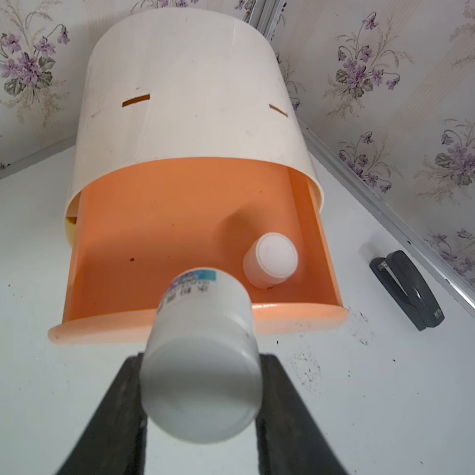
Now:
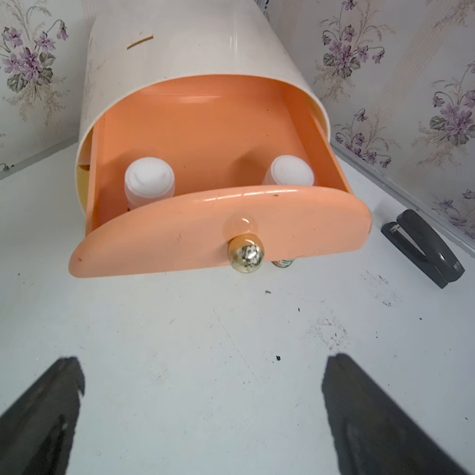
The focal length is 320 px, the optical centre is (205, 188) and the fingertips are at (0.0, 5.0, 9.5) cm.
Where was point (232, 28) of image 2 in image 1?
[231, 94]
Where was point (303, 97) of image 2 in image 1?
[298, 176]
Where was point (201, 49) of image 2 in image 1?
[197, 122]
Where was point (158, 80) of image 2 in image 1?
[149, 158]
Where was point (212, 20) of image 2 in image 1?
[212, 84]
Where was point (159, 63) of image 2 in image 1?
[152, 137]
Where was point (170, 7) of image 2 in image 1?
[171, 60]
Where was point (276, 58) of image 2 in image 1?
[275, 130]
